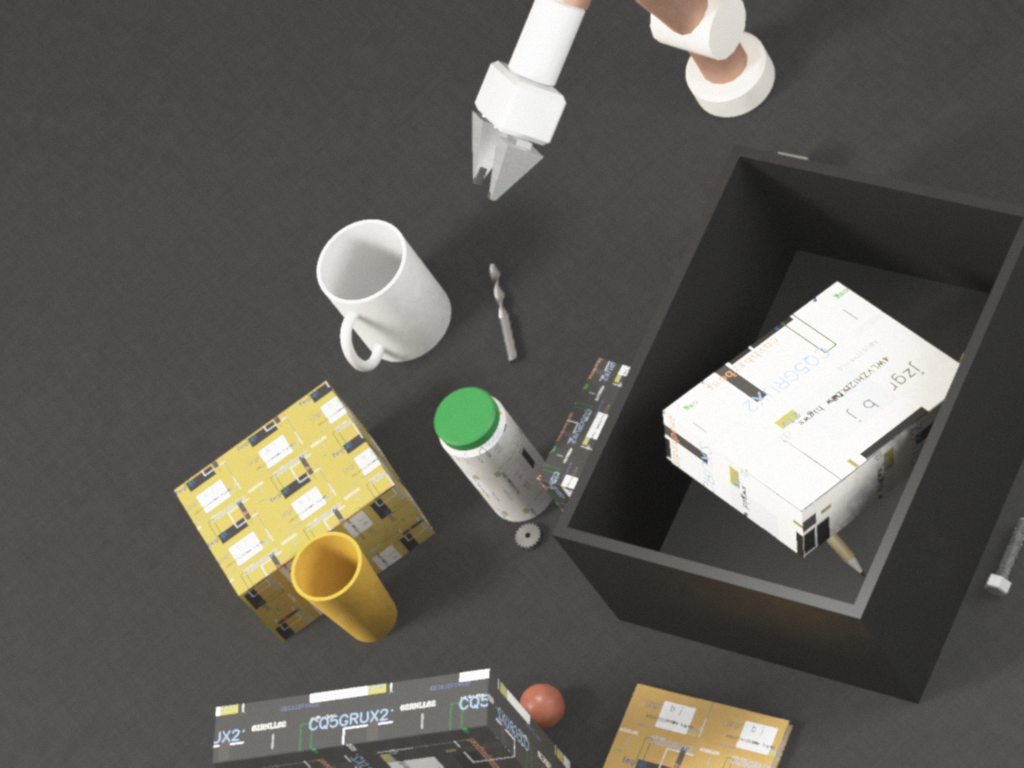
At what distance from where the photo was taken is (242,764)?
3644 mm

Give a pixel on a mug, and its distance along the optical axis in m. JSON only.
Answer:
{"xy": [382, 294], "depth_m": 3.929}

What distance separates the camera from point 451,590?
387.8 centimetres

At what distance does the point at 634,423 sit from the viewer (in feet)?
12.214

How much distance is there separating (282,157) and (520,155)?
1.833ft

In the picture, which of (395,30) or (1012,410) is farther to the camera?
(395,30)

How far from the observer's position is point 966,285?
382.4 centimetres

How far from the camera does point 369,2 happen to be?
425.1cm

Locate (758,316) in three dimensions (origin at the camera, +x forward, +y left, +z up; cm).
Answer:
(387.9, -22.4, 6.1)

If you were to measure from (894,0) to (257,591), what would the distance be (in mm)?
821

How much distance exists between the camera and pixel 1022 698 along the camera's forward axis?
11.861ft

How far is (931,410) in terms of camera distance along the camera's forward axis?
3.635 m

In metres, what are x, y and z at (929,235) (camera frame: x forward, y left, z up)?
(3.760, -0.367, 0.131)

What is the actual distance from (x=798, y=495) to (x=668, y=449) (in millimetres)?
159

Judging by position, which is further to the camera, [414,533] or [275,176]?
[275,176]

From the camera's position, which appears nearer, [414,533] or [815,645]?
[815,645]

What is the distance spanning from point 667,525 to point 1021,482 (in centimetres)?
32.3

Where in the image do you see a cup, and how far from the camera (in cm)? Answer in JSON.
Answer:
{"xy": [344, 586], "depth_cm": 388.2}

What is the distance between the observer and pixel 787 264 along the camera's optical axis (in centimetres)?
390.6
